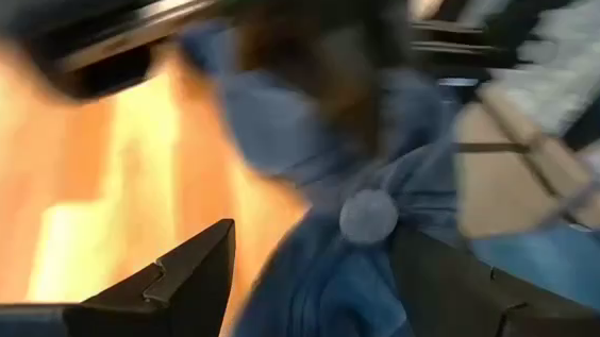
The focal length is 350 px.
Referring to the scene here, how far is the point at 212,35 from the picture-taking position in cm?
33.1

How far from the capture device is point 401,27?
0.116 metres

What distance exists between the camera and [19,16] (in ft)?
0.233

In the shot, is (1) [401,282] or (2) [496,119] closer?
(1) [401,282]

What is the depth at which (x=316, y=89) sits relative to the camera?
5.12 inches

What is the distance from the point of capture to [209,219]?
26.4cm

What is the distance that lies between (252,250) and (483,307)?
209 mm

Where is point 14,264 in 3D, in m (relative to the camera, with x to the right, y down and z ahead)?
(-0.182, 0.061, 0.210)

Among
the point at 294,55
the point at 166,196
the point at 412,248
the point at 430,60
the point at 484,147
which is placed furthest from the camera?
the point at 484,147

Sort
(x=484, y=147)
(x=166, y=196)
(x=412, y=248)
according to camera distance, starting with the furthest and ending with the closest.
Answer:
1. (x=484, y=147)
2. (x=166, y=196)
3. (x=412, y=248)

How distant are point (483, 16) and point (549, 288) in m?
0.433

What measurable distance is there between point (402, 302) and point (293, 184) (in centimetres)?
20.7

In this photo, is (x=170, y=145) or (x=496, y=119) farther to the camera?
(x=496, y=119)

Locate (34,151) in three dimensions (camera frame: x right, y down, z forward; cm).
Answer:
(-20.8, -1.3, 26.2)

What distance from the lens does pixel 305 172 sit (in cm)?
28.1

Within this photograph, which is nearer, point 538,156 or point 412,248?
point 412,248

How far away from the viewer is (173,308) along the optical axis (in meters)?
0.060

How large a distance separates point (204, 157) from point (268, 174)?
0.190 ft

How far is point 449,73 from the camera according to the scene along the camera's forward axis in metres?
0.513

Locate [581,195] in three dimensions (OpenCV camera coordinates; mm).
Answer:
(634, 60, 787)

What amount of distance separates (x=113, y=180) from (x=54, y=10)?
0.217 metres

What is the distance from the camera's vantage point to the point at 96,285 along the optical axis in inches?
8.45

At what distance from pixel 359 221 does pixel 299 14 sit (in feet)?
0.216
